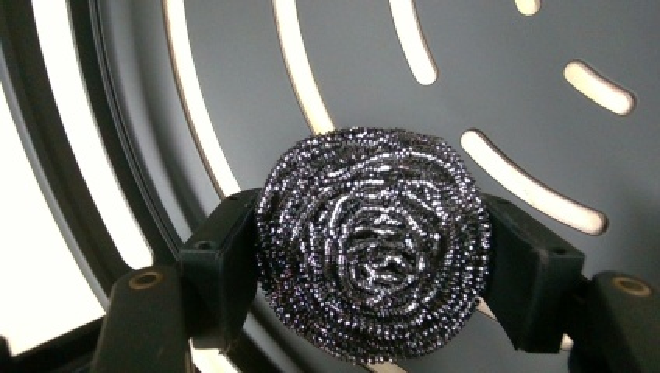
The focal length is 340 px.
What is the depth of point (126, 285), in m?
0.063
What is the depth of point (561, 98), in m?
0.116
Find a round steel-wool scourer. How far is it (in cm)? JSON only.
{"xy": [374, 226], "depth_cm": 6.6}
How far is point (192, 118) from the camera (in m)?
0.125
